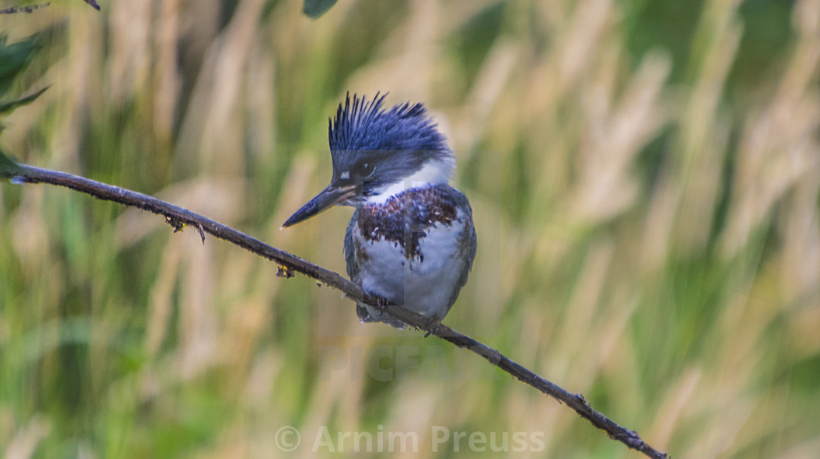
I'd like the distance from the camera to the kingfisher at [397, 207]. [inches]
24.4 inches.
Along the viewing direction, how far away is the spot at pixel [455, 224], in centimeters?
60.7 centimeters.
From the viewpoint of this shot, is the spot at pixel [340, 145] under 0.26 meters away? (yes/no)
No.
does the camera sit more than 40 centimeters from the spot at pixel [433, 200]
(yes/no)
Yes.
